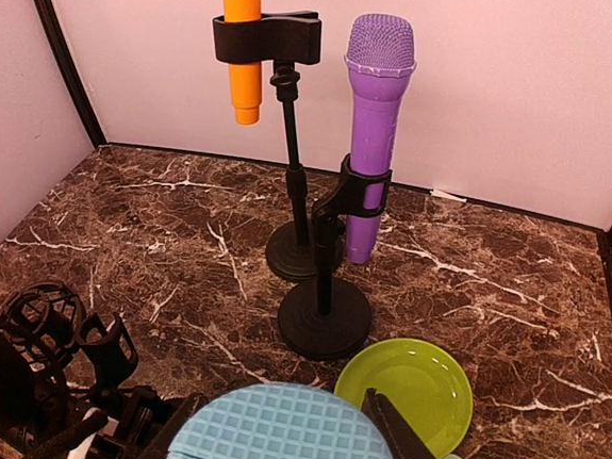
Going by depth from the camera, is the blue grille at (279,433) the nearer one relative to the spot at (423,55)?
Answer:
Yes.
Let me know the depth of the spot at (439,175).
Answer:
It's about 59.0 cm away.
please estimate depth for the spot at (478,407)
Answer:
About 34.2 cm from the camera.
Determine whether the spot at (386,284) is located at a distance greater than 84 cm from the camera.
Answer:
No.
